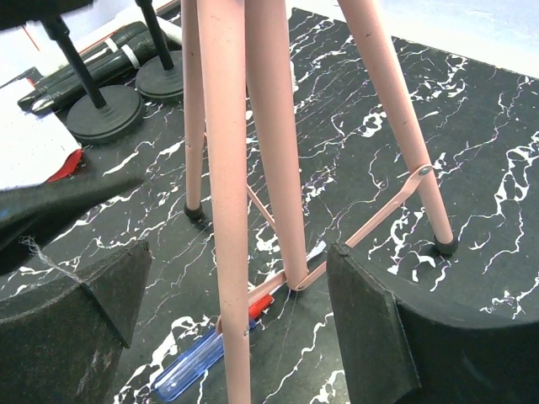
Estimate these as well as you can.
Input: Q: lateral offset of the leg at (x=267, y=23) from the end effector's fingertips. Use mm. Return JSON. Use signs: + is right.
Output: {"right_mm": 12}
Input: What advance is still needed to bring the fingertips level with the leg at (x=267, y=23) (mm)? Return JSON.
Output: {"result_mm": 34}
